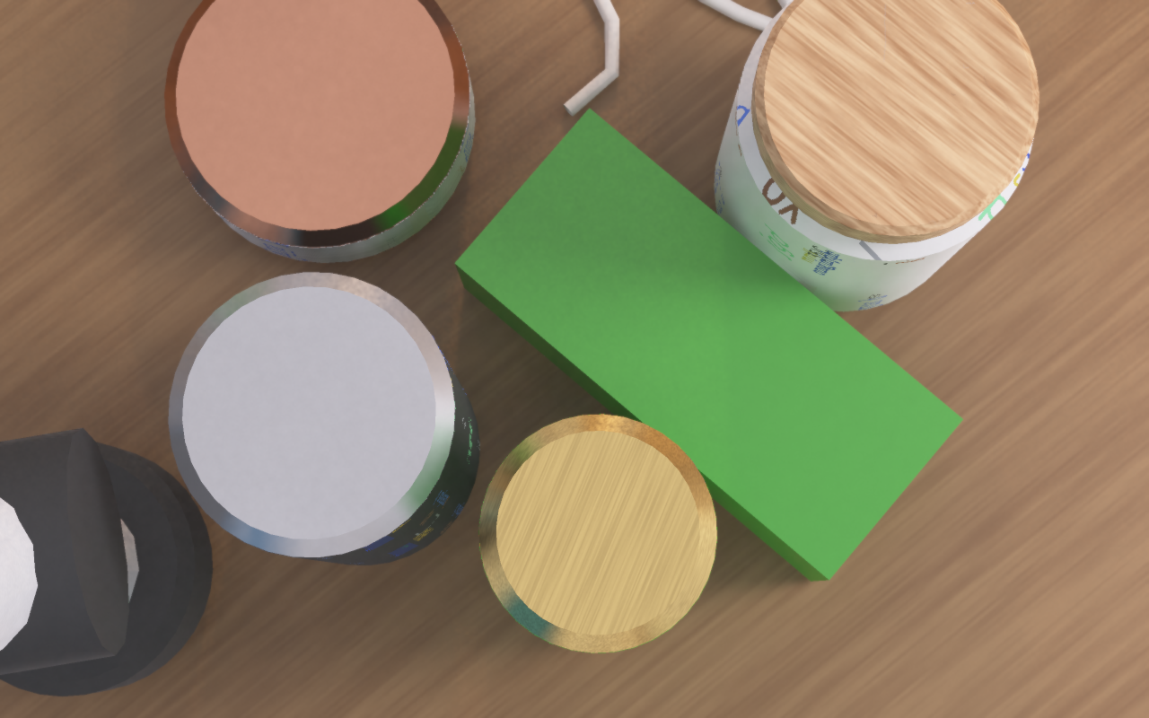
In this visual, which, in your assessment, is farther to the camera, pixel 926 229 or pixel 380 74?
pixel 380 74

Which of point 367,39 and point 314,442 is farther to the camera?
point 367,39

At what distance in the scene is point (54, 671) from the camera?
21.53 inches

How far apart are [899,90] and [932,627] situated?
173mm

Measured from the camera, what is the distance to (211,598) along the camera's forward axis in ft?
1.92

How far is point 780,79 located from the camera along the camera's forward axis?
1.584ft

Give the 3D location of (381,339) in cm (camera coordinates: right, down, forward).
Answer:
(-4.4, -0.4, 46.9)

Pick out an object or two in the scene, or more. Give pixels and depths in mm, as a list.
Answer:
- can [323, 423]: 467 mm

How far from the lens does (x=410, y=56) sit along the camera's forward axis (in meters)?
0.57

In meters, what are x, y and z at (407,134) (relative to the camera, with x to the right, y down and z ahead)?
(-0.046, -0.062, 0.563)

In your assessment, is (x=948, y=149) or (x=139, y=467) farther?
(x=139, y=467)

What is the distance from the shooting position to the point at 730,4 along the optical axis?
23.56 inches

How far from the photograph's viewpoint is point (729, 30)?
602mm

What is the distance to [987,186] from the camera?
18.88 inches

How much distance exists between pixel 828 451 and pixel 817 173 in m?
0.09

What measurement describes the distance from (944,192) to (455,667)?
0.20 meters

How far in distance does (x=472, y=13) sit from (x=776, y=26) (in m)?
0.14

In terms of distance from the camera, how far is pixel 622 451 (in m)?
0.45
